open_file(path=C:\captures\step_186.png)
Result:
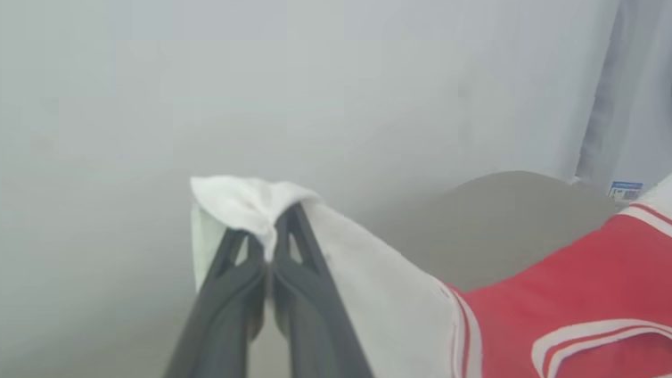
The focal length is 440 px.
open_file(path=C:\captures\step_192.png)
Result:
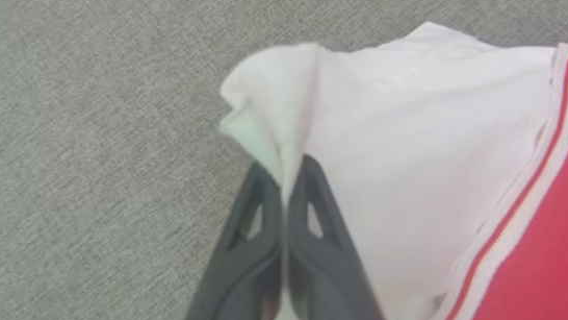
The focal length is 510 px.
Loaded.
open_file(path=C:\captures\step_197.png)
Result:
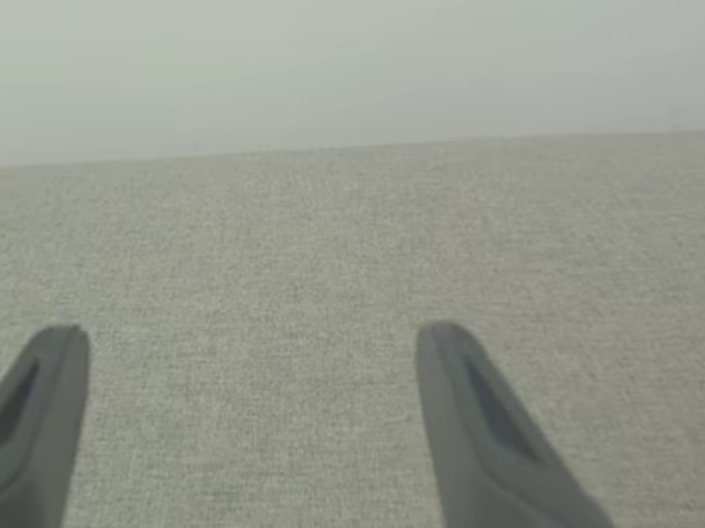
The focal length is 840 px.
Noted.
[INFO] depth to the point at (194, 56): 61.4 cm
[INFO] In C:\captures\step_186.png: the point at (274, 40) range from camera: 59.7 cm
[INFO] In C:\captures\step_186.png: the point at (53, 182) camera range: 51.0 cm
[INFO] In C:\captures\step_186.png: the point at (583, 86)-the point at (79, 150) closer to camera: The point at (79, 150)
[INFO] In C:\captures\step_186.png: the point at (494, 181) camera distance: 92.9 cm
